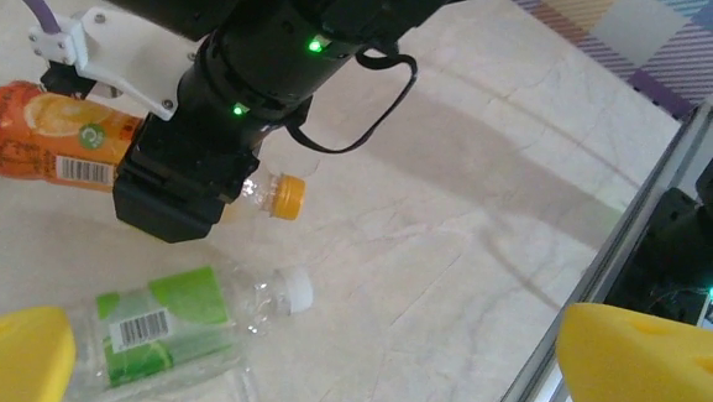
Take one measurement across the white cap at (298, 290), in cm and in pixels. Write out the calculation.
Actual span ≈ 3.0 cm
Endpoints: (291, 268), (304, 309)
Span in pixels = √((304 − 291)² + (309 − 268)²) = 43 px
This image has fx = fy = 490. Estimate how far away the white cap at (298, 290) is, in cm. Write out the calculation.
Distance from the camera = focal length × actual span / span in pixels = 490 × 3.0 / 43 = 34.2 cm
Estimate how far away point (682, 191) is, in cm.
53.0
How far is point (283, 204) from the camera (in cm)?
33.4
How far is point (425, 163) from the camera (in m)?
0.482
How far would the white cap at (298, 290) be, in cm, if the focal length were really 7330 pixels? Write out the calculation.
Distance from the camera = focal length × actual span / span in pixels = 7330 × 3.0 / 43 = 511.4 cm
